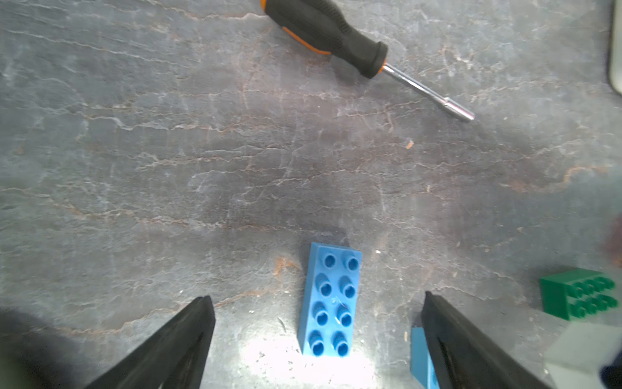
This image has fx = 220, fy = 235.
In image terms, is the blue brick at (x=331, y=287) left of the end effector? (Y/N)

N

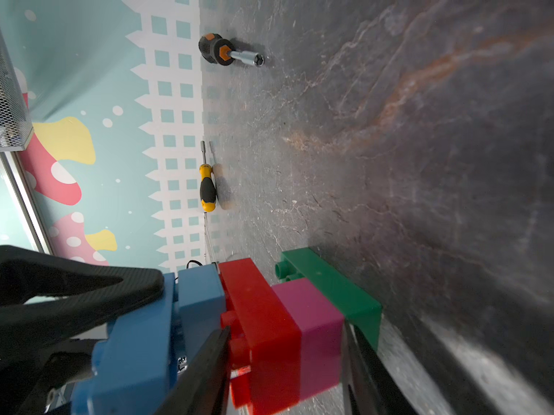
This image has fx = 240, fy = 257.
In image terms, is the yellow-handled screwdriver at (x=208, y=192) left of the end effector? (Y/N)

Y

